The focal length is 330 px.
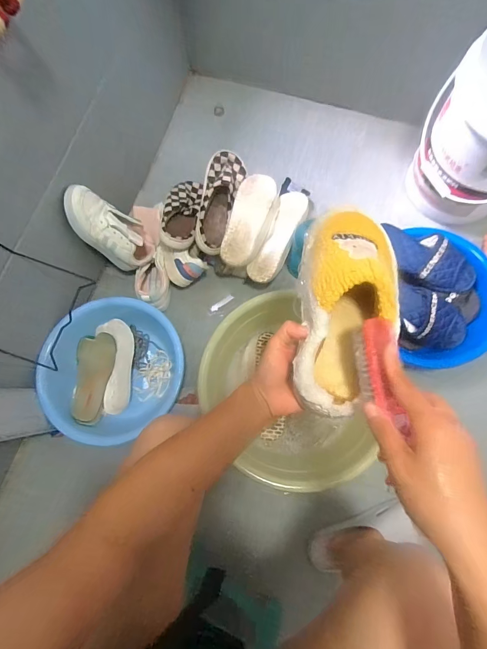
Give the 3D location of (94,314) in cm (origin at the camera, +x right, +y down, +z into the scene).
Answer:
(-37.0, -2.6, 82.5)

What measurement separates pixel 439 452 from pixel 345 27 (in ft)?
4.017

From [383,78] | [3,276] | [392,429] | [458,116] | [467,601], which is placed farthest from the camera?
[383,78]

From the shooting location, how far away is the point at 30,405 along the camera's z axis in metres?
0.714

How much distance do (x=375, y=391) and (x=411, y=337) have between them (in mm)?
546

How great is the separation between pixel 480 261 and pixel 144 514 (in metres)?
0.867

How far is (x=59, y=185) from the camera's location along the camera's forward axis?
27.50 inches

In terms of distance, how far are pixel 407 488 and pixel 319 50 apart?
1236 mm

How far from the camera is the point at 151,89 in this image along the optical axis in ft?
2.911

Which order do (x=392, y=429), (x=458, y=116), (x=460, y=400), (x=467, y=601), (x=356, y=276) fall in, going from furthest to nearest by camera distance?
(x=460, y=400)
(x=458, y=116)
(x=356, y=276)
(x=392, y=429)
(x=467, y=601)

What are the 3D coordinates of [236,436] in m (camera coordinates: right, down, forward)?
(-0.008, 0.122, 0.360)

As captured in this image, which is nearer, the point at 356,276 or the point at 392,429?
the point at 392,429

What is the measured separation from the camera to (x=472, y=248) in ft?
2.579

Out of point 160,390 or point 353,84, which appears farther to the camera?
point 353,84

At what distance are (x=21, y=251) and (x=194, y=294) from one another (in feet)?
1.296

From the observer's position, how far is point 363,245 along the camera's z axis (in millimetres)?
364

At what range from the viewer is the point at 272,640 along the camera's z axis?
0.682 m

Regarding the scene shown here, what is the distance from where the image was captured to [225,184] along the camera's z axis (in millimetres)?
796

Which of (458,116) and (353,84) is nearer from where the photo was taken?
(458,116)

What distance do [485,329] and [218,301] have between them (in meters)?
0.650

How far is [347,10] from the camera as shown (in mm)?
956

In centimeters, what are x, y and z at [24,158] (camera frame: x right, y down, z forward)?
(-40.6, -30.7, 61.6)

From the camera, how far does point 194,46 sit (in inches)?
36.40
